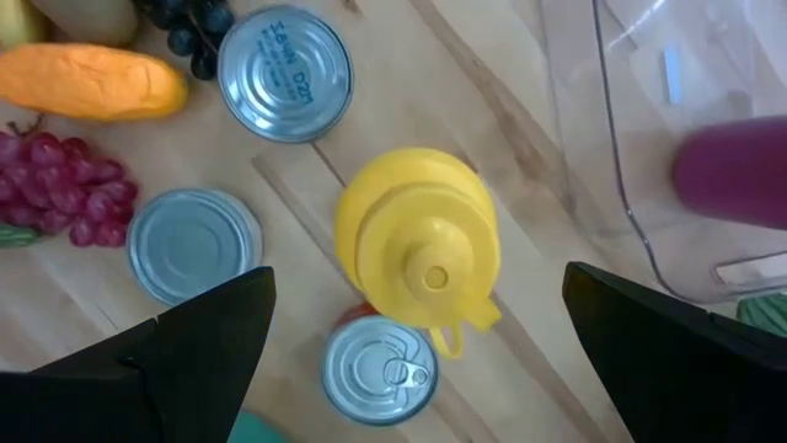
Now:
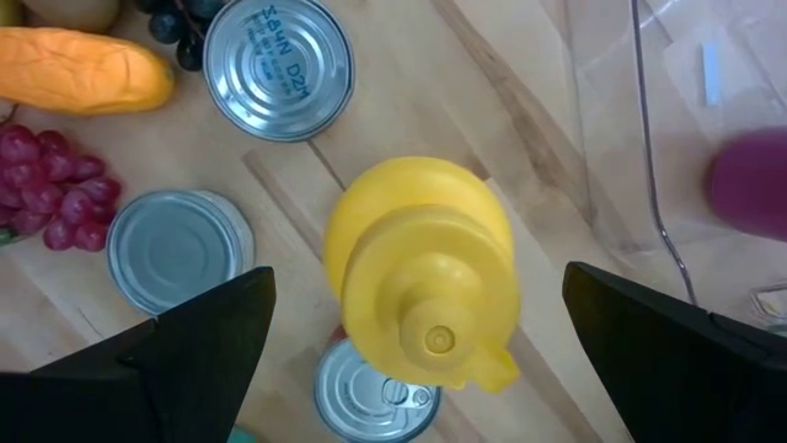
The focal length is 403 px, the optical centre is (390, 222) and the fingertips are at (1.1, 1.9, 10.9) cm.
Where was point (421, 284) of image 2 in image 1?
[420, 240]
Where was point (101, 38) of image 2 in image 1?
[124, 52]
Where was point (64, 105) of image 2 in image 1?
[91, 112]
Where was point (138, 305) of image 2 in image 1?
[157, 298]
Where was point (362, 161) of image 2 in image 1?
[360, 159]
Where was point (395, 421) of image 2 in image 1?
[396, 400]
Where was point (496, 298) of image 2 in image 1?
[480, 253]
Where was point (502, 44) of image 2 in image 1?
[485, 52]
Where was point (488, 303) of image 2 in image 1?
[474, 256]
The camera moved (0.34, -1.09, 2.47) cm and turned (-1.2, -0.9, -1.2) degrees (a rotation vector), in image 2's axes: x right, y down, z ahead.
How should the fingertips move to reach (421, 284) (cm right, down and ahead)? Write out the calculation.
Match in image 1: (420, 240)
Lens distortion: small
With the camera's turn undone = (420, 240) rotated by (1.2, 0.9, 1.2) degrees = (426, 232)
Parallax in y = 232 - 284 = -52 px
Pixels from centre = 232 - 222 = 10 px
Depth = (focal length * move down - pixels from centre * move ahead) / parallax = (403 * (-1.09) - 10 * 2.47) / (-52) = (-439.27 - 24.7) / (-52) = -463.97 / (-52) = 8.9 cm
Right of the camera = (x - centre x) * depth / focal length = (421 - 390) * 8.9 / 403 = 0.7 cm
Down from the camera = (y - centre y) * depth / focal length = (284 - 222) * 8.9 / 403 = 1.4 cm
From the fingertips = (right, down, depth) - fingertips = (0.7, 1.4, 8.9) - (1.1, 1.9, 10.9) = (-0.4, -0.5, -2.0) cm
Would closing now pinch that exact spot? maybe
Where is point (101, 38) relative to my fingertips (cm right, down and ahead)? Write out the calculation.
Match in image 1: (124, 52)
Lens distortion: small
With the camera's turn undone = (124, 52) rotated by (1.2, 0.9, 1.2) degrees = (134, 38)
Parallax in x = 134 - 101 = 33 px
Pixels from centre = 134 - 390 = -256 px
Depth = (focal length * move right - pixels from centre * move ahead) / parallax = (403 * 0.34 - (-256) * 2.47) / 33 = (137.02 - (-632.32)) / 33 = 769.34 / 33 = 23.3 cm
Right of the camera: about -17.0 cm
Down from the camera: about -10.8 cm
From the fingertips = (right, down, depth) - fingertips = (-17.0, -10.8, 23.3) - (1.1, 1.9, 10.9) = (-18.1, -12.7, 12.4) cm
Would closing now pinch that exact spot? no
